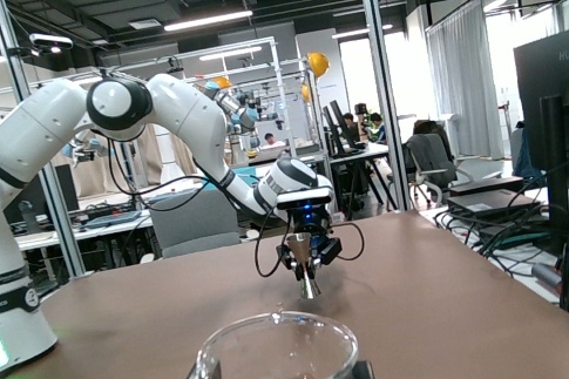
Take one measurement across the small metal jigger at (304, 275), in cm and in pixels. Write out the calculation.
Real span ≈ 13.6 cm
Endpoints: (297, 234), (309, 299)
Apparent span = √((309 − 297)² + (299 − 234)²) = 66 px
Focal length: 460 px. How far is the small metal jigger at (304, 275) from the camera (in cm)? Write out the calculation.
Depth = focal length × real span ÷ apparent span = 460 × 13.6 ÷ 66 = 94.8 cm
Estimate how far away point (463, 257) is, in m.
1.031
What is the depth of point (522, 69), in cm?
110.9
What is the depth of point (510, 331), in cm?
68.0
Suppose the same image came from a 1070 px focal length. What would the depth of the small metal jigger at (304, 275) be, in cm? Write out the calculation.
Depth = focal length × real span ÷ apparent span = 1070 × 13.6 ÷ 66 = 220.5 cm
